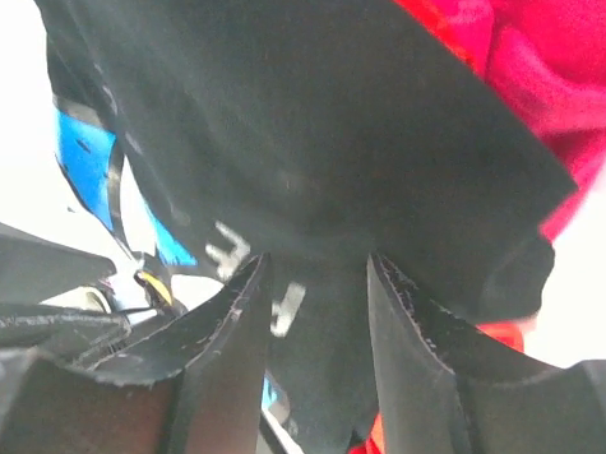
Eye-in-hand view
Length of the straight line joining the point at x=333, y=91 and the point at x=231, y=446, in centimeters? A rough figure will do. 9
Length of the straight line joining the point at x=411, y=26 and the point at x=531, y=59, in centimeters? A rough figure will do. 3
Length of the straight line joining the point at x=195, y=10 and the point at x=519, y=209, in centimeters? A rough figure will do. 10
